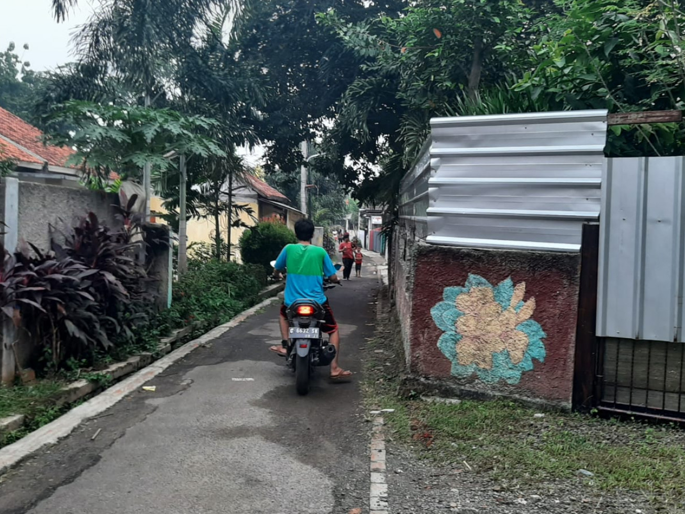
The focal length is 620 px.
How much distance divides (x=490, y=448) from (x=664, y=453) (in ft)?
3.87

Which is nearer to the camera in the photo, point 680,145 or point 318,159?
point 680,145

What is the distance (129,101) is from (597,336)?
37.0 feet

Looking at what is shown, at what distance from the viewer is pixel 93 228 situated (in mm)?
6777

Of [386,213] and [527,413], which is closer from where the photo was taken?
[527,413]

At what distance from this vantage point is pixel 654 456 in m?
4.09

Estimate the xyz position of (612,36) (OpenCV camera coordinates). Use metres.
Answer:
(2.87, -2.34, 6.37)

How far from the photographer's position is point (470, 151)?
5.36 meters

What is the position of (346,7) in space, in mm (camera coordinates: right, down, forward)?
(109, -6667, 16447)

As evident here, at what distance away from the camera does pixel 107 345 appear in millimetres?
6547

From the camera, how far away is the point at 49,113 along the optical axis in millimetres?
12879

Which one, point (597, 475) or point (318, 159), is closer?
point (597, 475)

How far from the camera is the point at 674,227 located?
450cm

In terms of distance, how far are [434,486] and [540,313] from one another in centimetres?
182

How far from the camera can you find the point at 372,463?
4331 millimetres

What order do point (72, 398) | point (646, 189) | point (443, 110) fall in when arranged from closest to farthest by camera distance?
point (646, 189) < point (72, 398) < point (443, 110)

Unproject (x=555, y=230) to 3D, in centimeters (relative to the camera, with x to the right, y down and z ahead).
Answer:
(176, -22, 498)

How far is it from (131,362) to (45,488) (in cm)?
307

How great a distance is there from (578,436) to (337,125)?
12.2 m

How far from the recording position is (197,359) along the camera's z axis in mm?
7740

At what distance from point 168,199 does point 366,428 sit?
37.0 feet

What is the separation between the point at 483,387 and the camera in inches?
209

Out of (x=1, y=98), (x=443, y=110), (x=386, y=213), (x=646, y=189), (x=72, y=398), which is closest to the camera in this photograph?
(x=646, y=189)
